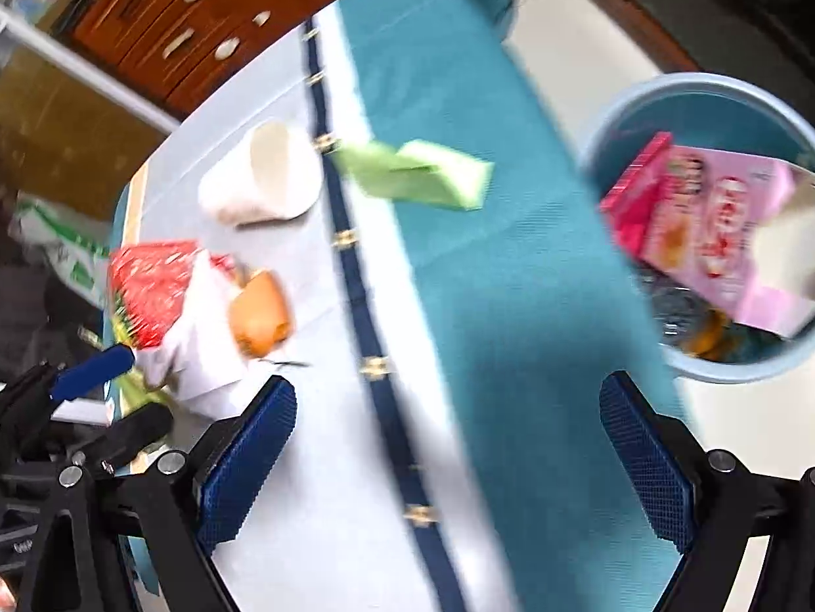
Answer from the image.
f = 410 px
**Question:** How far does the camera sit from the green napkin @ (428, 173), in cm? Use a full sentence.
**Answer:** The estimated depth of the green napkin @ (428, 173) from the camera is 20.6 centimeters.

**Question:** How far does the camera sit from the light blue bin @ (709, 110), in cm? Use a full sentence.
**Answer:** The estimated depth of the light blue bin @ (709, 110) from the camera is 27.2 centimeters.

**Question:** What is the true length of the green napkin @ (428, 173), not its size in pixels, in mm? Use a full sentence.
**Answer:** Tip to tip, the green napkin @ (428, 173) measures about 94 millimeters.

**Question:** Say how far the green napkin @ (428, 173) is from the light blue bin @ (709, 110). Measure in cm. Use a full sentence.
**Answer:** A straight line from the green napkin @ (428, 173) to the light blue bin @ (709, 110) would be 25.7 centimeters long.

